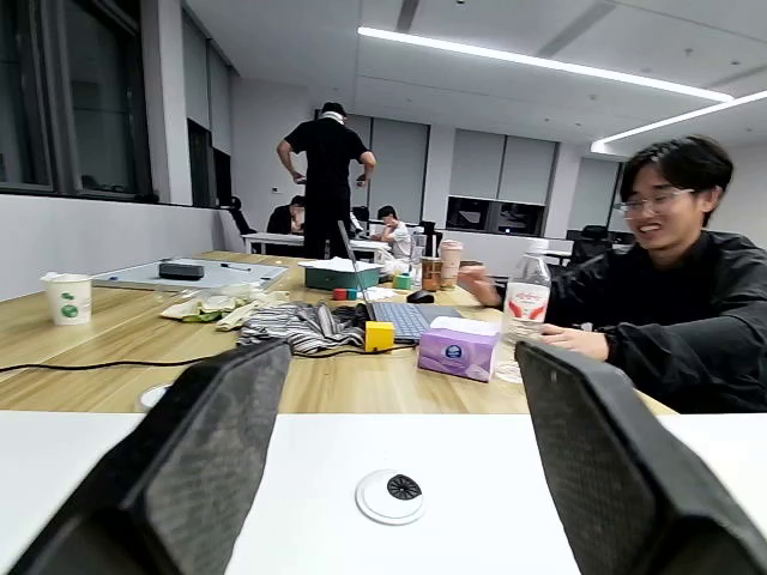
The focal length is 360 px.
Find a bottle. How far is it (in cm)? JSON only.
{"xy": [529, 288], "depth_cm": 53.0}
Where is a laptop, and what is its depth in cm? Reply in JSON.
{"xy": [411, 318], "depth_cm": 83.5}
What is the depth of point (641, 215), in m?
0.801
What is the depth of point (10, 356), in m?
0.489
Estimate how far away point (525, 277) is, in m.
0.542
